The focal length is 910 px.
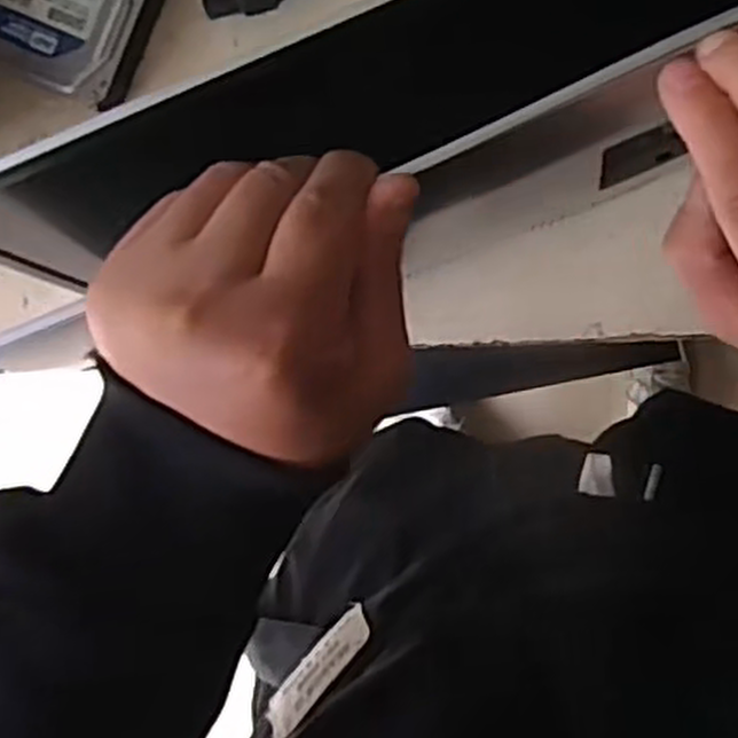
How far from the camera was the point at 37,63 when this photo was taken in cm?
49.1

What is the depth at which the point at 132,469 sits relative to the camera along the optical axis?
26.6 centimetres

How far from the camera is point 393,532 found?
0.522 meters

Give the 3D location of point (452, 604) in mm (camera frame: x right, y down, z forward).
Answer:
(32, 83, 340)

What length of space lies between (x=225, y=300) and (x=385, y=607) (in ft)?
0.602

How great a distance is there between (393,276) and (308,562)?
1.063 ft

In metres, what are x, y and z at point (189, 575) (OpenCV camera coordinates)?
(-0.047, 0.055, 0.265)

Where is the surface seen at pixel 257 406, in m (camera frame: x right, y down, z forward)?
(-0.028, 0.009, 0.245)

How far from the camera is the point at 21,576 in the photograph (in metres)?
0.264

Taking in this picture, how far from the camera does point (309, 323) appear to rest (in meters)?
0.243

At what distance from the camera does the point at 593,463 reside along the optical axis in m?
0.485

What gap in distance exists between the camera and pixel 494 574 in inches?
14.00

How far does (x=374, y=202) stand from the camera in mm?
254

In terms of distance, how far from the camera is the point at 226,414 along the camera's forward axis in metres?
0.249
